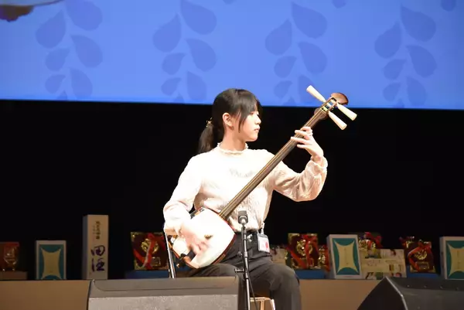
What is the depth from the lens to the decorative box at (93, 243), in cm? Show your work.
Edge pixels: (95, 214), (94, 279)
Real size across the view ≈ 36.1 cm
Apparent size = sqrt((95 - 94)^2 + (279 - 214)^2) = 65 px
Focal length ≈ 2160 px
Depth = focal length * real size / apparent size = 2160 * 36.1 / 65 = 1199.6 cm
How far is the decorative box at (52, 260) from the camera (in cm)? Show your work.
Edge pixels: (50, 240), (50, 280)
Real size across the view ≈ 22.1 cm
Apparent size = 280 - 240 = 40 px
Depth = focal length * real size / apparent size = 2160 * 22.1 / 40 = 1193.4 cm
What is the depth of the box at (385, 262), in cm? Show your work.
Edge pixels: (360, 264), (405, 264)
Real size across the view ≈ 25.9 cm
Apparent size = 405 - 360 = 45 px
Depth = focal length * real size / apparent size = 2160 * 25.9 / 45 = 1243.2 cm
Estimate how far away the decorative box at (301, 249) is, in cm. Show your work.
Edge pixels: (303, 233), (303, 269)
Real size across the view ≈ 20.6 cm
Apparent size = 269 - 233 = 36 px
Depth = focal length * real size / apparent size = 2160 * 20.6 / 36 = 1236.0 cm
